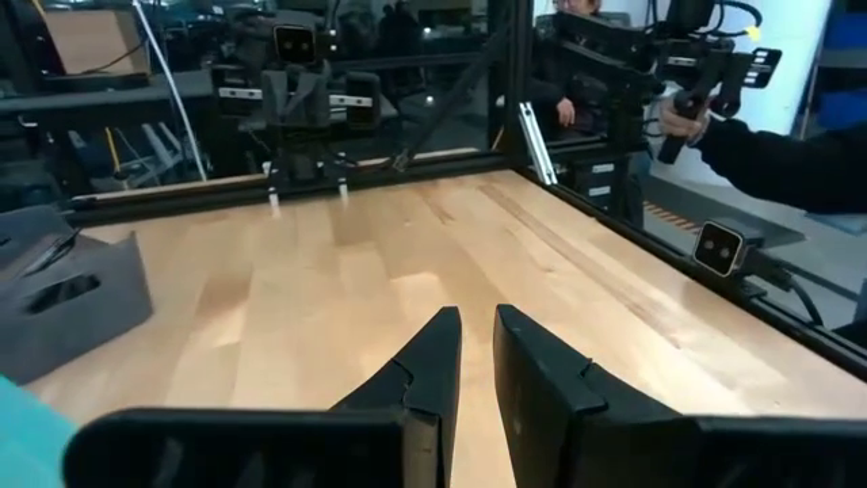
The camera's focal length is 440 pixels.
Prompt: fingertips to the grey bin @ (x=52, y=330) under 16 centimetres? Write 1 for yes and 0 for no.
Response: 0

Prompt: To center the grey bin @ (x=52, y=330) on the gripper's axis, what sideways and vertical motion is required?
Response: 31.6 centimetres to the left; 12.2 centimetres down

